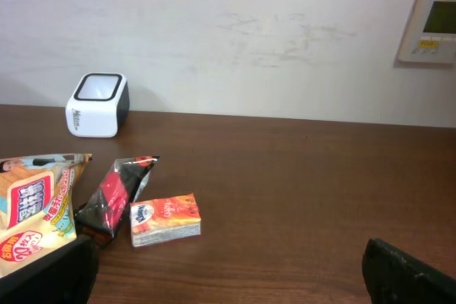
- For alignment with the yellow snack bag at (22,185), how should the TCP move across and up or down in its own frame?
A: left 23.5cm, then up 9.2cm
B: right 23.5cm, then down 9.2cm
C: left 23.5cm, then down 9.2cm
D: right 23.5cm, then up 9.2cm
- C
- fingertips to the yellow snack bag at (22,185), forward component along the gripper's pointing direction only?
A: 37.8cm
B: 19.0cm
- B
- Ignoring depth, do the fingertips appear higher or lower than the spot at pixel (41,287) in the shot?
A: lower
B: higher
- B
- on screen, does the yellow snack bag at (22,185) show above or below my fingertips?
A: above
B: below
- A
